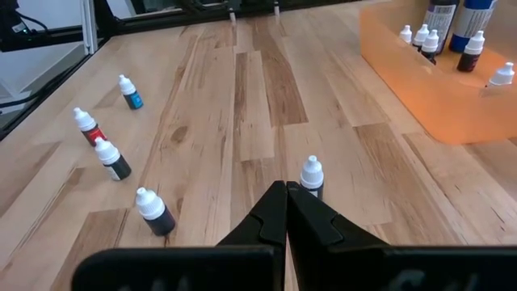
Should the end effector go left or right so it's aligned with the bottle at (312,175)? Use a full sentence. To line up with the bottle at (312,175), the gripper must shift right.
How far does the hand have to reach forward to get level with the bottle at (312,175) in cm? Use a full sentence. In the gripper's forward direction, the gap from the tips to the bottle at (312,175) measures 8.0 centimetres.
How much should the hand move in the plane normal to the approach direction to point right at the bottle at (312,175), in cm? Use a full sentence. The sideways and vertical offset from the gripper's axis to the bottle at (312,175) is 2.8 centimetres right and 3.3 centimetres down.
